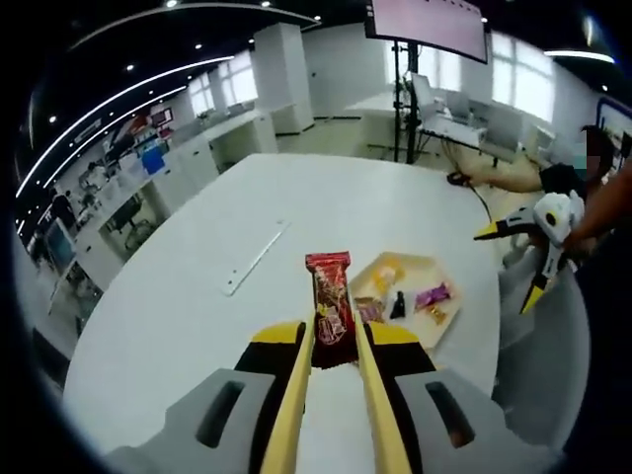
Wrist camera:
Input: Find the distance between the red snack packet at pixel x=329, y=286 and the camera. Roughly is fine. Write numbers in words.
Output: Six inches.
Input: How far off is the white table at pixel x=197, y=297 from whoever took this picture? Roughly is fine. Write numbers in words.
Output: Seventeen inches.
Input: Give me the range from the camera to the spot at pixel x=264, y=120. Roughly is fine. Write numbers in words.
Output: One hundred four inches.
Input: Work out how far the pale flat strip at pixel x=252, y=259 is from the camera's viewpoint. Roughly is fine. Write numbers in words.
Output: Twenty inches.
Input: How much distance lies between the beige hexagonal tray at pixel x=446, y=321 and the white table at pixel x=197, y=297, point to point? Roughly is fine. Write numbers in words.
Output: Twenty-two inches.
